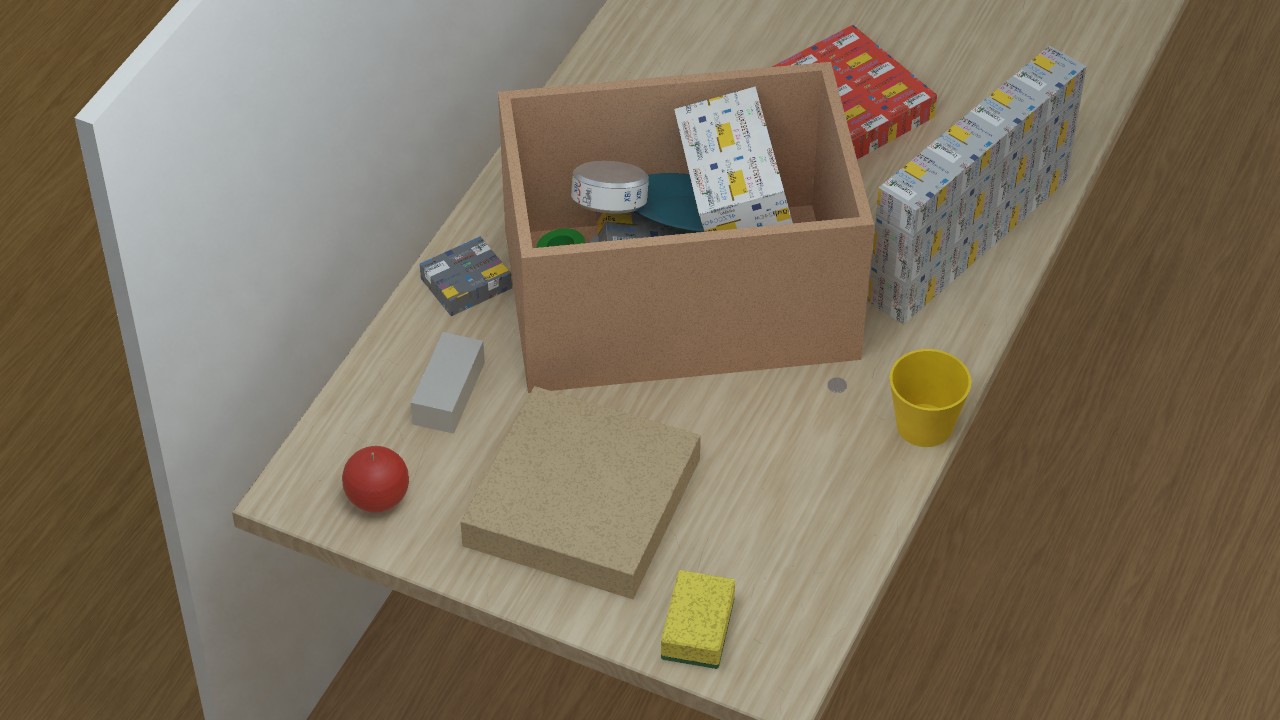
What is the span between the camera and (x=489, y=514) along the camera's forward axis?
9.293 feet

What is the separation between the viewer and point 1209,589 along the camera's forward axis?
364.7cm

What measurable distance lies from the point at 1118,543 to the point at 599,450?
1.084m

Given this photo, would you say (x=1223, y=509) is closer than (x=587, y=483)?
No

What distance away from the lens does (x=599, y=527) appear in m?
2.821

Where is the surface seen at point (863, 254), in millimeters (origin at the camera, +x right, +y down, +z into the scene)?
(243, -115, 2903)

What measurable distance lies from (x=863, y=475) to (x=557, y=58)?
0.895 metres

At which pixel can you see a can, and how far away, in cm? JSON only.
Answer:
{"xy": [609, 186], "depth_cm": 293.8}

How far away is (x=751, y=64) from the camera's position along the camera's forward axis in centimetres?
336.1

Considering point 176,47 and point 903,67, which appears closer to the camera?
point 176,47

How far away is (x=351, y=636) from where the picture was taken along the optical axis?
355.8 cm

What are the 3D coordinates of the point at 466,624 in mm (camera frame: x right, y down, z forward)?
(-234, 357, 3607)

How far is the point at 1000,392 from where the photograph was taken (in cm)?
388.0

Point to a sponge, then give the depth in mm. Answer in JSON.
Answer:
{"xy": [698, 619], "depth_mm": 2754}

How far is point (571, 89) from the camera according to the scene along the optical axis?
3009 millimetres

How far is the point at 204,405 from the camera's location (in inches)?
114.50

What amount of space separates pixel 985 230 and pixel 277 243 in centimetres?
81.8

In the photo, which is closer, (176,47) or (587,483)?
(176,47)

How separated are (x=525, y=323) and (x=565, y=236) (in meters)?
0.240
